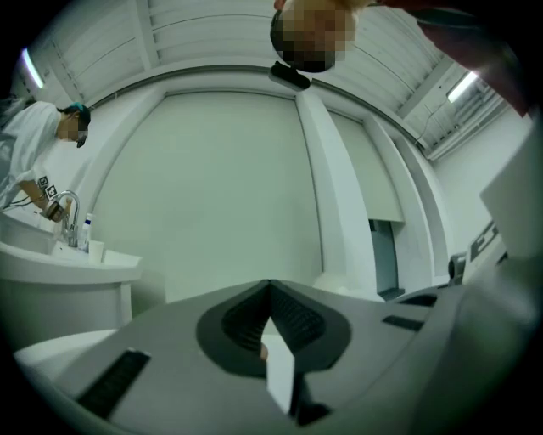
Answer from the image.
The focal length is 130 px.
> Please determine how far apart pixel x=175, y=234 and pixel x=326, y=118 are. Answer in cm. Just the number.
146.1
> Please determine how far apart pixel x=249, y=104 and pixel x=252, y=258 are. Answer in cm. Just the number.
144.2
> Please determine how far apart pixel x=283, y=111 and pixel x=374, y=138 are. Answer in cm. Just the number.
130.5
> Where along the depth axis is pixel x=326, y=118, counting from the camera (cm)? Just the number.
93.7
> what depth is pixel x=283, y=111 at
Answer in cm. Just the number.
108.3
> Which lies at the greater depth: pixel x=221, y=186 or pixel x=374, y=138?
pixel x=374, y=138
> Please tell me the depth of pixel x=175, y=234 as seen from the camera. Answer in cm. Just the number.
59.5
